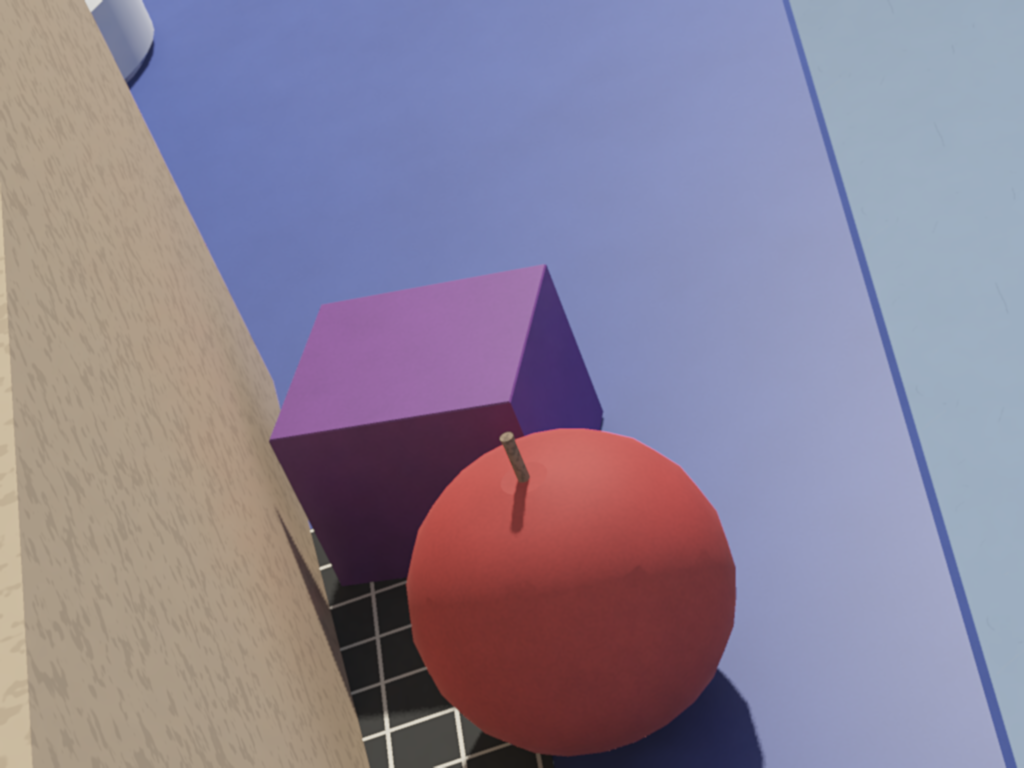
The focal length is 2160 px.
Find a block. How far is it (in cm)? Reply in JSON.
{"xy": [421, 405], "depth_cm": 45.6}
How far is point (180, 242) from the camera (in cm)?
49.3
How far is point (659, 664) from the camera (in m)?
0.392
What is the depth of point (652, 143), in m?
0.602
